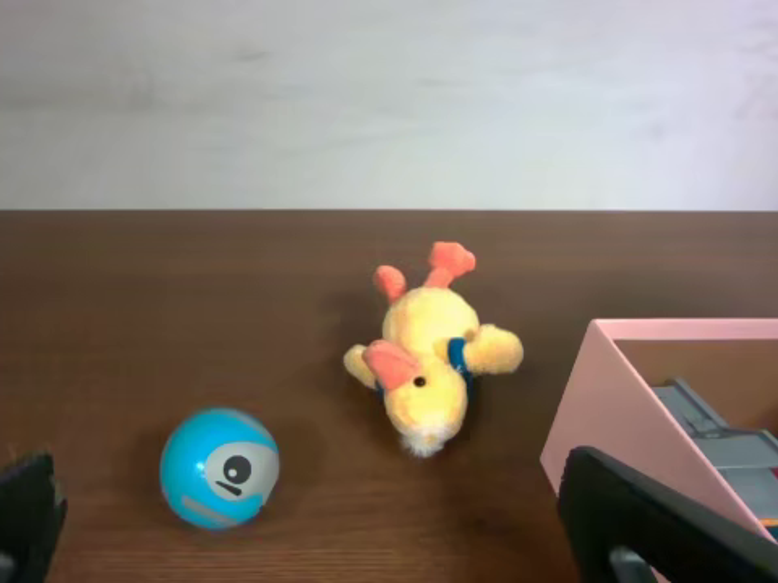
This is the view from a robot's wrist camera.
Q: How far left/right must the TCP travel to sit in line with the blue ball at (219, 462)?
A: About 1.7 in to the left, I think.
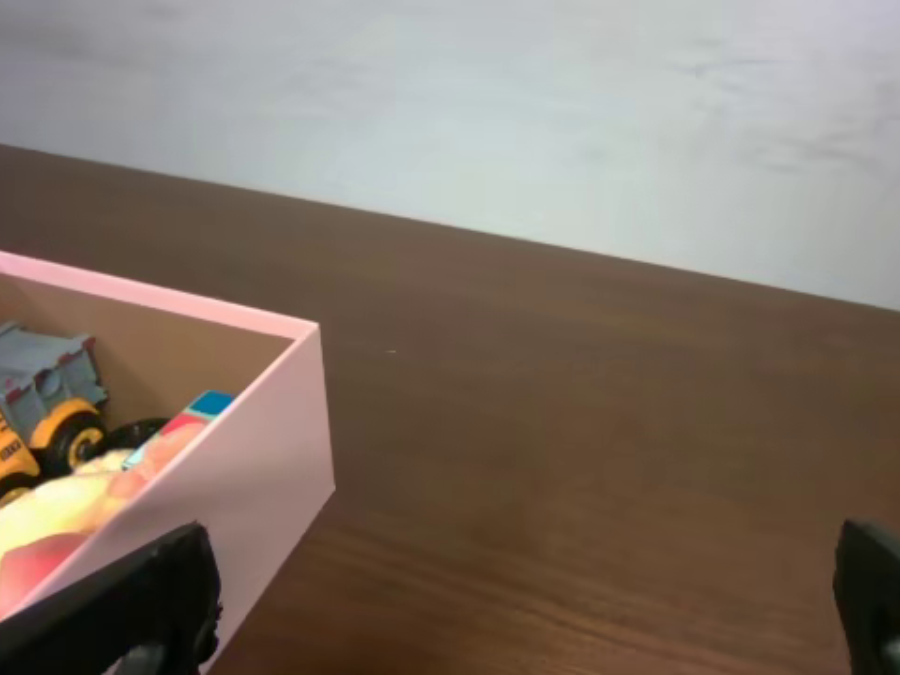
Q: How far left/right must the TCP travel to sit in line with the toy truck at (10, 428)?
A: About 8.8 in to the left, I think.
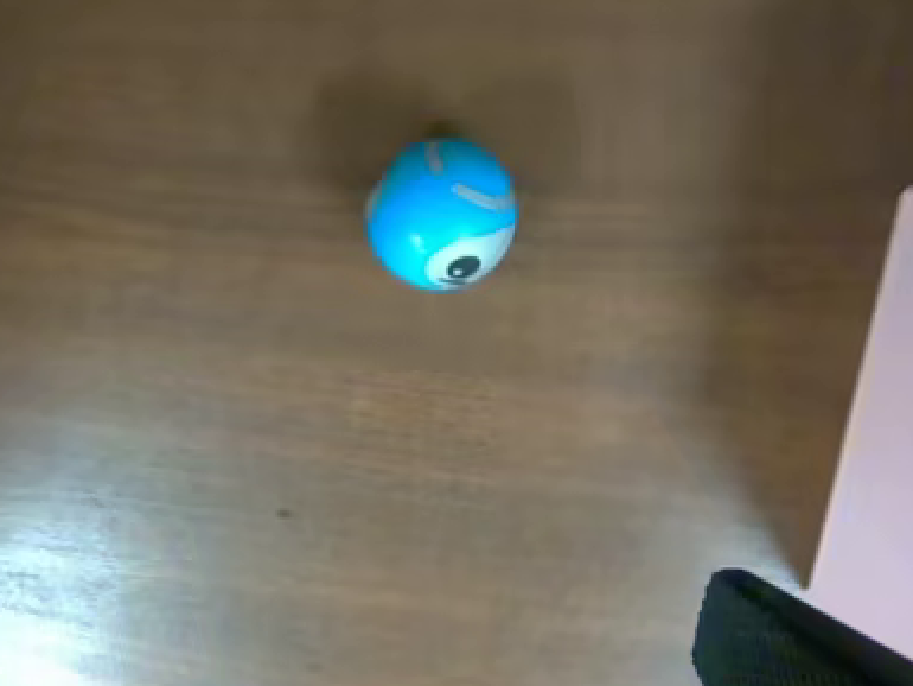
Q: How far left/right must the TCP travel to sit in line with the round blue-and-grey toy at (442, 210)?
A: About 1.4 in to the right, I think.
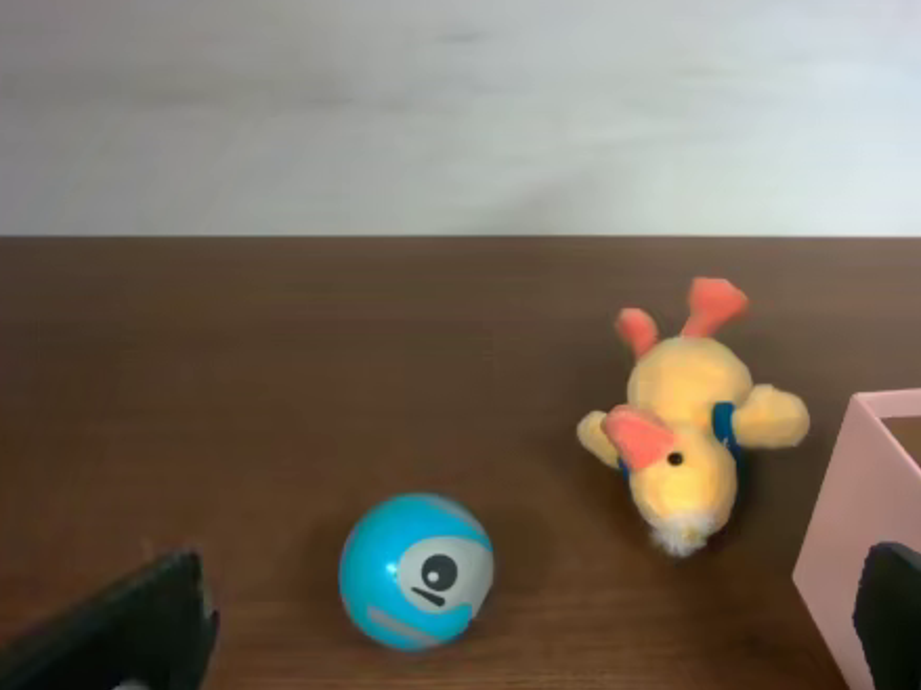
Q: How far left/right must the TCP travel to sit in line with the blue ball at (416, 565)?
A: About 1.7 in to the left, I think.
